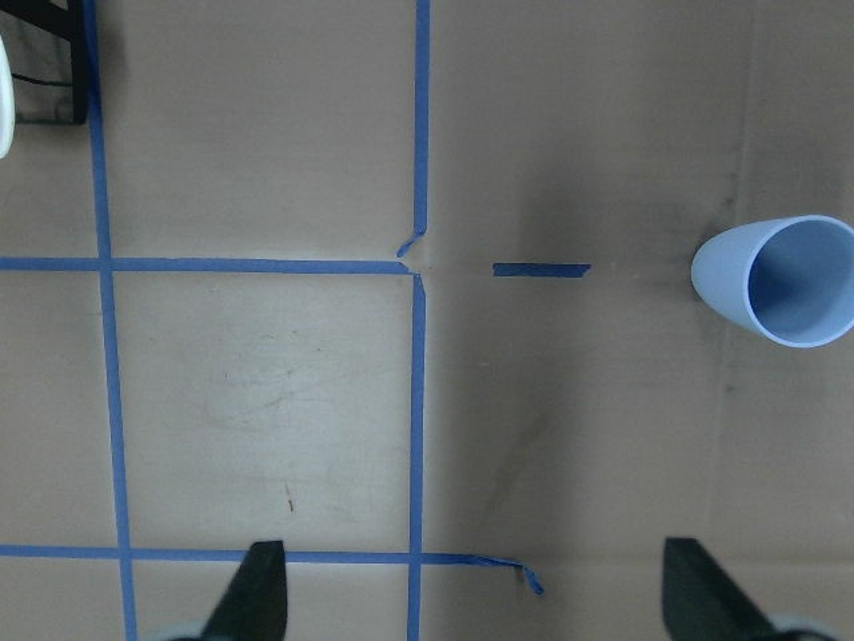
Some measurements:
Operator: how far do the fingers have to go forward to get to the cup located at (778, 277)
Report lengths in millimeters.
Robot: Still 298 millimetres.
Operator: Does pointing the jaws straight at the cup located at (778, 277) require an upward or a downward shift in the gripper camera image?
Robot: Nudge it up.
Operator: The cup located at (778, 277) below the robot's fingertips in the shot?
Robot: No.
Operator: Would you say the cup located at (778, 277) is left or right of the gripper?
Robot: The cup located at (778, 277)? right.
